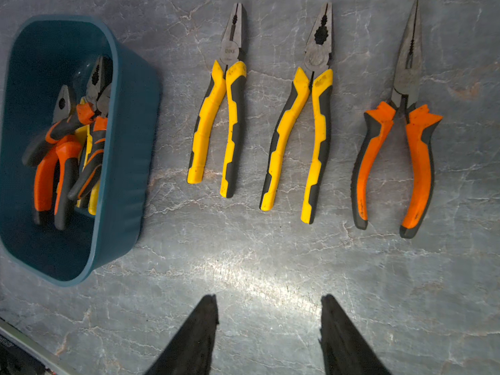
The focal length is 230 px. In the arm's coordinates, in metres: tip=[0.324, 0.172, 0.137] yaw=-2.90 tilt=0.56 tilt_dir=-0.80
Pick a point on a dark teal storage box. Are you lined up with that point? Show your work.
Dark teal storage box: at (57, 47)
Going straight down, the gripper lands at: (306, 239)
Error right in the picture ≈ -0.283 m
Error up in the picture ≈ 0.193 m
Picture right, in the arm's axes = (cos(yaw), sin(yaw)) = (cos(-2.90), sin(-2.90)) = (-0.971, -0.239)
Picture up, in the arm's axes = (-sin(yaw), cos(yaw)) = (0.239, -0.971)
Move = error right × picture right + error up × picture up = -0.283 × (-0.971, -0.239) + 0.193 × (0.239, -0.971) = (0.321, -0.120) m
New position = tip + move = (0.324, 0.172) + (0.321, -0.120) = (0.645, 0.052) m
Length of the move = √(0.321² + (-0.120)²) = 0.343 m
Lined up (within 0.02 m)? 0.343 ≥ 0.02, so no
